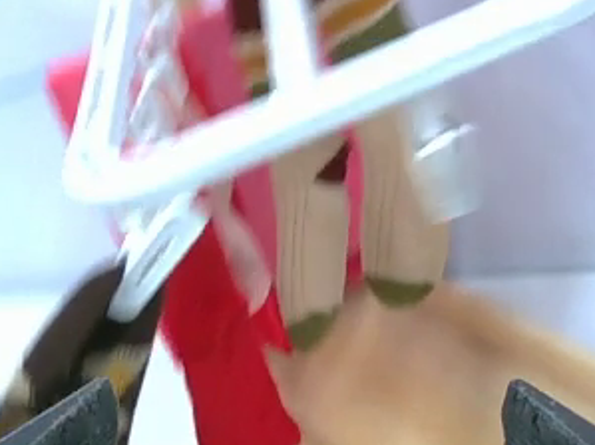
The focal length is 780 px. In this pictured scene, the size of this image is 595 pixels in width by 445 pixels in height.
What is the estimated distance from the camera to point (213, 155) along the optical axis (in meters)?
0.24

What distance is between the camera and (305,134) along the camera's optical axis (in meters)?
0.24

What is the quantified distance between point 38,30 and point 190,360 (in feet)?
1.65

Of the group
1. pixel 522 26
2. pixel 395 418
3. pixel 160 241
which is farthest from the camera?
pixel 395 418

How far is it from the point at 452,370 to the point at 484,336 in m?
0.05

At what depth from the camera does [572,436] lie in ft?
0.35

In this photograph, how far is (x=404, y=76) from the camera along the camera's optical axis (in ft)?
0.77

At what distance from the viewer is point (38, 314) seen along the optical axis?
0.95m

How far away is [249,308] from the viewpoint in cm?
46.1

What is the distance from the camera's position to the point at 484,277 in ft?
2.69

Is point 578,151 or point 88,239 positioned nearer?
point 578,151

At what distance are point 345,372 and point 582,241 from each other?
293 mm

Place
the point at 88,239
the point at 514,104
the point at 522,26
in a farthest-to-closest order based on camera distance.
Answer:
the point at 88,239, the point at 514,104, the point at 522,26

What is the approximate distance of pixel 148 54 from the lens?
1.283ft

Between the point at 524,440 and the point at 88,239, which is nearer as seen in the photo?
the point at 524,440

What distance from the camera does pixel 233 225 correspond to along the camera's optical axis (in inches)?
17.92

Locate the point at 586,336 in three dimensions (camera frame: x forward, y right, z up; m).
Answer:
(0.660, 0.249, -0.099)

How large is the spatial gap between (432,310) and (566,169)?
7.58 inches

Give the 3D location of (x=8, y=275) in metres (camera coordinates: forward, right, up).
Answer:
(1.040, -0.384, -0.071)

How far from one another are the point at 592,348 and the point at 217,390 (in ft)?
1.15

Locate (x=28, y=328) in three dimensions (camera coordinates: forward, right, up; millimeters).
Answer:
(936, -324, -129)

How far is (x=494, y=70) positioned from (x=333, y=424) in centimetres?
35.8

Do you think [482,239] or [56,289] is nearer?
[482,239]
